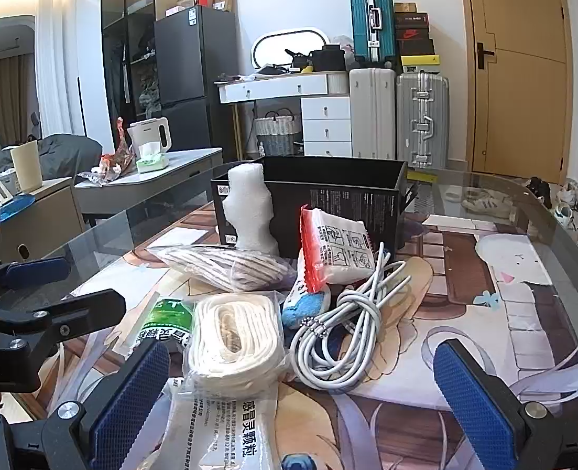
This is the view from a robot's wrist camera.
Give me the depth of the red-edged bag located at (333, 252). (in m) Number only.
0.206
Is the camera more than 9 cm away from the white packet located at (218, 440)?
yep
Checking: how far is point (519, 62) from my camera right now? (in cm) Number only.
173.9
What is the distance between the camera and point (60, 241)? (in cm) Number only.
69.9
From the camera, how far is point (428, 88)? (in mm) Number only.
1734
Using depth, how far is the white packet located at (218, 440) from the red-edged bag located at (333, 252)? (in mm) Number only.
133
